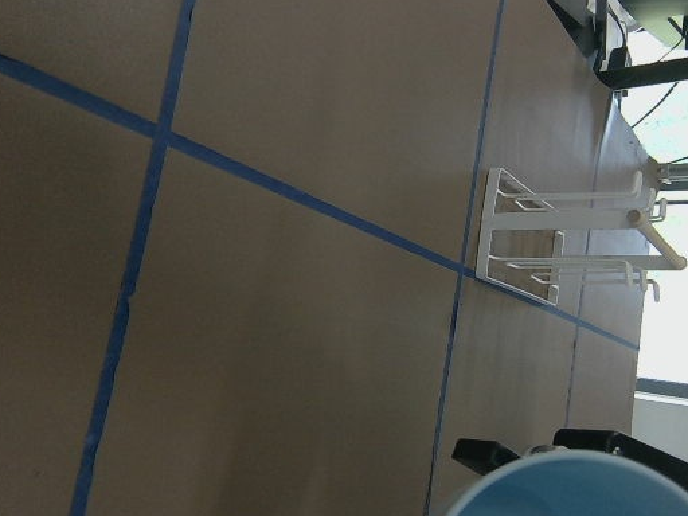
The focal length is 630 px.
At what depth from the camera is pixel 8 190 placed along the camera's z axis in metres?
0.324

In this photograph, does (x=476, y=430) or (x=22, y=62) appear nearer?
(x=22, y=62)

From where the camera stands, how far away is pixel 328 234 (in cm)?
51.5

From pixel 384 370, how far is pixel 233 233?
0.223 metres

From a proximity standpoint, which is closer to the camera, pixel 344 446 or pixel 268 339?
pixel 268 339

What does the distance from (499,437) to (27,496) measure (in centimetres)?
58.7

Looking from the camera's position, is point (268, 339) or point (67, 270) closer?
point (67, 270)

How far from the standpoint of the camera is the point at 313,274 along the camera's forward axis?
1.652 ft

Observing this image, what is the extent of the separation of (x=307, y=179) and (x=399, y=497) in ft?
1.084

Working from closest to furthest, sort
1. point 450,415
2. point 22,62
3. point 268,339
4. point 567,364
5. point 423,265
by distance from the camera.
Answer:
point 22,62 < point 268,339 < point 423,265 < point 450,415 < point 567,364

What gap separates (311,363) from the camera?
50.4 centimetres

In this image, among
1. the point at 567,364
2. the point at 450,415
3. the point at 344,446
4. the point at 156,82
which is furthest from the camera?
the point at 567,364

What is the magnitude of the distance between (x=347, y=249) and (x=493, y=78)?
332mm

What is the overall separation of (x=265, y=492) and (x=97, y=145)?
0.275 m

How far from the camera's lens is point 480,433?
741mm

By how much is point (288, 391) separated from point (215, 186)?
169mm

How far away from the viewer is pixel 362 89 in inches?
21.40

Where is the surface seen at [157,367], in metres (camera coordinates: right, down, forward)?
(-0.116, 0.069, 0.394)

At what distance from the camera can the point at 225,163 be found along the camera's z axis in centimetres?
43.1

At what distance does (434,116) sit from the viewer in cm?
63.6

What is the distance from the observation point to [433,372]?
651 mm

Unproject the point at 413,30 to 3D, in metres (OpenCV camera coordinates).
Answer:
(0.066, -0.217, 0.601)

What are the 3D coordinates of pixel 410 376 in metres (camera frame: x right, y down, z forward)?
(0.066, 0.118, 0.617)
